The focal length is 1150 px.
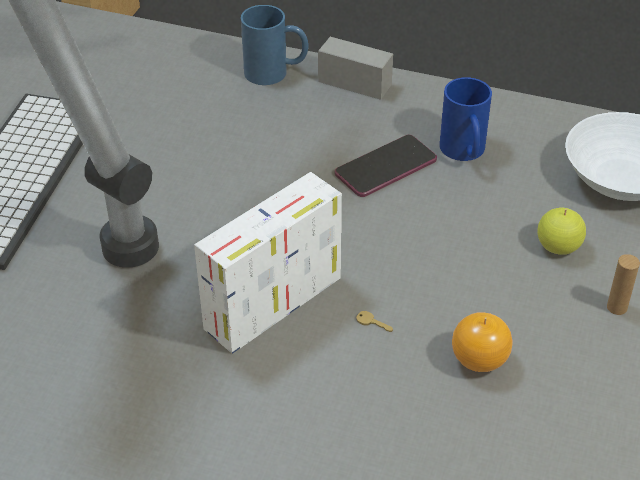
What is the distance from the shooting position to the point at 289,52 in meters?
1.920

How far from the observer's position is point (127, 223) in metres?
1.524

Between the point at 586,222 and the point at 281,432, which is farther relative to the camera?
the point at 586,222

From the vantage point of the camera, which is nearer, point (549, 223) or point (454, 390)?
point (454, 390)

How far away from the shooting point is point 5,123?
1.765 metres

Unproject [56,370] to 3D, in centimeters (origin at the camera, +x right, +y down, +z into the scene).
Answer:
(-32.8, 16.2, 143.6)

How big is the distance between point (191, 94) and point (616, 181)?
67.2 cm

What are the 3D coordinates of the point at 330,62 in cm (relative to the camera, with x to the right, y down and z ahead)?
(1.7, -28.0, 182.2)

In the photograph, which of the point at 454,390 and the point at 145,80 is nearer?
the point at 454,390

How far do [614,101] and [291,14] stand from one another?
946mm

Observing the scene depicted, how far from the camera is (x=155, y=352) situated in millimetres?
1457

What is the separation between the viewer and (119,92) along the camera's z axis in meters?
1.843

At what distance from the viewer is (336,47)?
71.74 inches

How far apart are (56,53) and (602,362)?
0.756 meters

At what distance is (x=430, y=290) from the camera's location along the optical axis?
1.532 m

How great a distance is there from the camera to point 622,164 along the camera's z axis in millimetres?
1707

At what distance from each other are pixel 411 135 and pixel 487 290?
32.5cm
